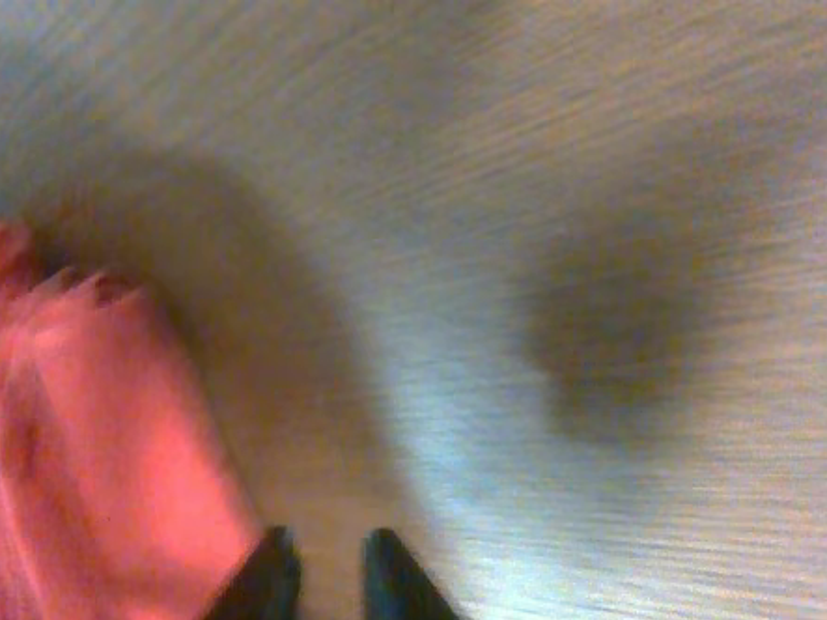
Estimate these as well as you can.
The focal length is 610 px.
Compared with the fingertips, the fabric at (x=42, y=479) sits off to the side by 6 centimetres left.
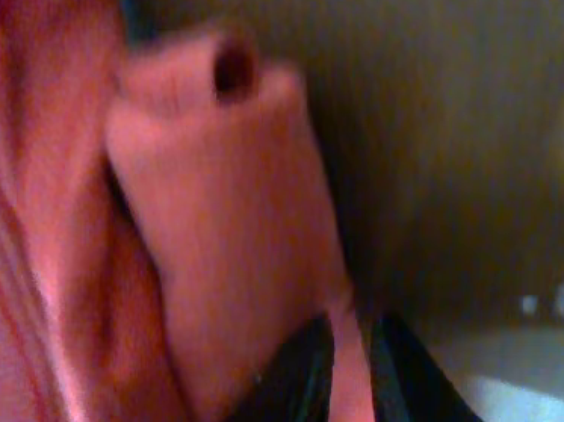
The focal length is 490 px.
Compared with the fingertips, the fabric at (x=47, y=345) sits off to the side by 5 centimetres left.
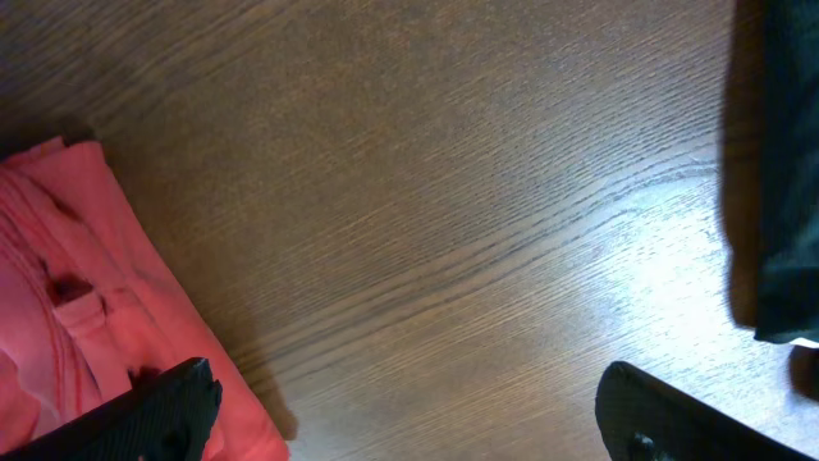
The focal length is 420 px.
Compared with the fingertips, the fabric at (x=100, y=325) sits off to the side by 15 centimetres left.
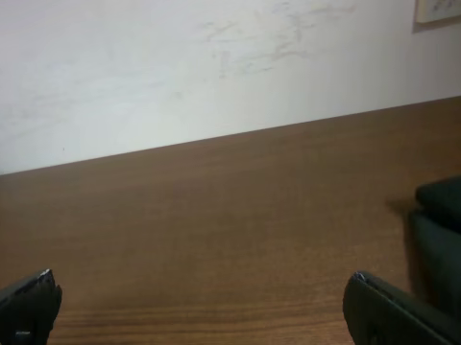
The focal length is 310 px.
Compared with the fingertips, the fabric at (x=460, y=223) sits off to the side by 23 centimetres right.
